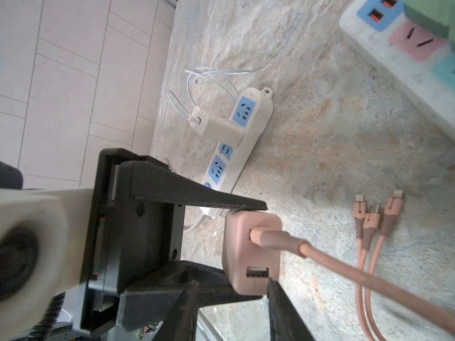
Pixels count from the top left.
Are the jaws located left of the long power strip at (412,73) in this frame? yep
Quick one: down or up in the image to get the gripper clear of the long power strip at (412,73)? down
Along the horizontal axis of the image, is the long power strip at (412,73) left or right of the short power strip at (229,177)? right
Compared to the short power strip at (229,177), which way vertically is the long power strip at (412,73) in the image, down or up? up
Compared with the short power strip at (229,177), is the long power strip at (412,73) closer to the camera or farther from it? closer
